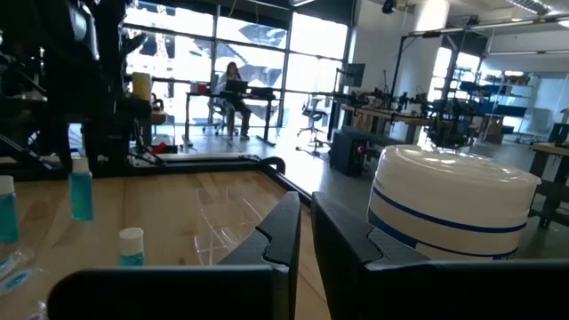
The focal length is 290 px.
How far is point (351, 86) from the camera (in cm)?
439.4
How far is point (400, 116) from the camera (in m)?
3.268
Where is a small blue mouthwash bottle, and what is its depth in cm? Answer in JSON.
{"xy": [80, 177], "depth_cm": 39.1}
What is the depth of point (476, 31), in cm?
511.5
